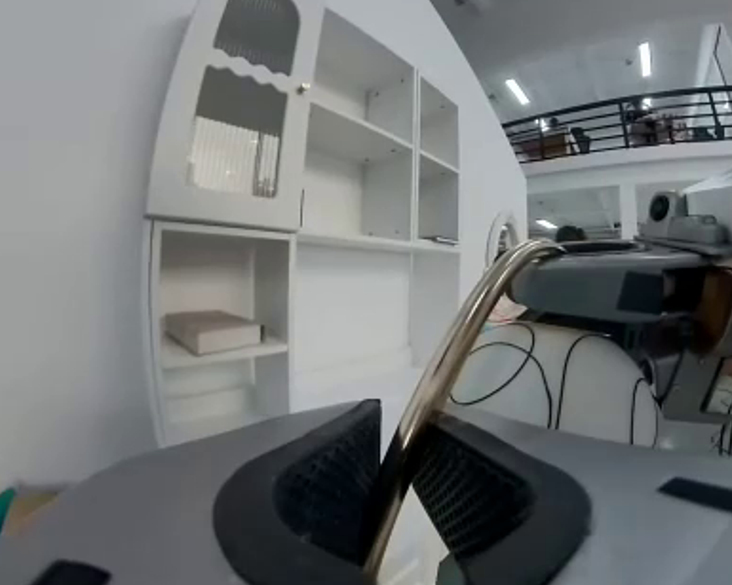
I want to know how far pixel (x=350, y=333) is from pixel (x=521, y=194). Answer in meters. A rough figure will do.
approx. 2.07 meters

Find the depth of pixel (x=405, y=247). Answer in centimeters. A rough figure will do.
approx. 91 centimeters

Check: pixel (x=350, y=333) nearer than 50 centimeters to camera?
no

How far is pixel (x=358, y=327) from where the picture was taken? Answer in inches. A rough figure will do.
approx. 42 inches

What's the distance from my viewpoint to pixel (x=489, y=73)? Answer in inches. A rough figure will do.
approx. 164 inches

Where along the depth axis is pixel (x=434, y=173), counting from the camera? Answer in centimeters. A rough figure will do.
approx. 103 centimeters

